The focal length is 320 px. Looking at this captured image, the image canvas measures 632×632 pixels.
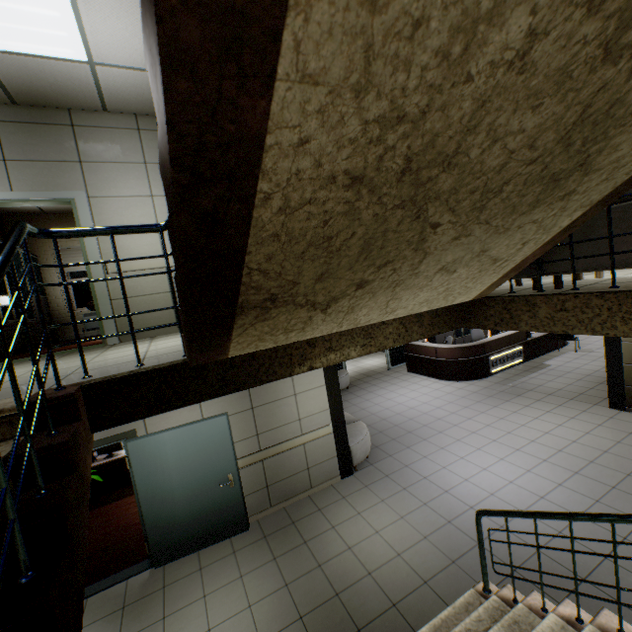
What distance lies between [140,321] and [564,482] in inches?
288

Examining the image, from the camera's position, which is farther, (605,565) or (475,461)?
(475,461)

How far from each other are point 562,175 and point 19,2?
460 cm

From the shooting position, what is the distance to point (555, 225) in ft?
6.87

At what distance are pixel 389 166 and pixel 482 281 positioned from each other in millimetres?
1911

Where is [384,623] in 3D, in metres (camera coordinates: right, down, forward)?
(0.77, 3.47, 3.57)

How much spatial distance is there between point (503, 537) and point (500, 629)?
5.95 ft

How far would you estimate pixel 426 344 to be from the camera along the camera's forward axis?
37.2ft

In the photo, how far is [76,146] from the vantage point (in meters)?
4.40

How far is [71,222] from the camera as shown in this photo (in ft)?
27.6

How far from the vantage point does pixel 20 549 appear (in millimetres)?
1146

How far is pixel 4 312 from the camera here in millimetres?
5723

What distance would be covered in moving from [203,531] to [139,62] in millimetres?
6577

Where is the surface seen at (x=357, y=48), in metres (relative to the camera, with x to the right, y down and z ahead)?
(0.09, -0.60, 0.71)

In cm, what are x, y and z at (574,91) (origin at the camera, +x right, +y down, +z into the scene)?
(88, -76, 107)

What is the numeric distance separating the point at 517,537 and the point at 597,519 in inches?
102

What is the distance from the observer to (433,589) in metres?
3.86

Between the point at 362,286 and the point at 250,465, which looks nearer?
the point at 362,286

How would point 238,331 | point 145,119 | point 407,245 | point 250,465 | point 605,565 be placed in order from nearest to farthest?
point 407,245 → point 238,331 → point 605,565 → point 145,119 → point 250,465

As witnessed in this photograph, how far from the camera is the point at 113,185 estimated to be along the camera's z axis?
181 inches

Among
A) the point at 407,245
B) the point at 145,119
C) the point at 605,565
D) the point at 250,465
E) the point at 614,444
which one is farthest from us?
the point at 614,444

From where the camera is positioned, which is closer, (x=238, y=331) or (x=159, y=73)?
(x=159, y=73)

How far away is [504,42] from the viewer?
0.82 meters
